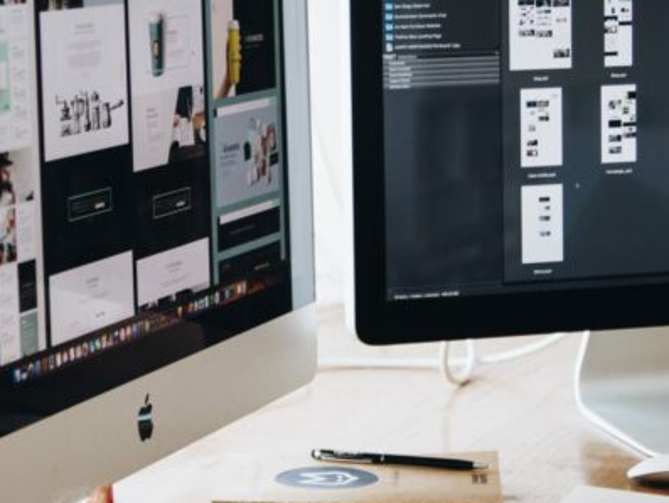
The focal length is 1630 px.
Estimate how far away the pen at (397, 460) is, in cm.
118.3
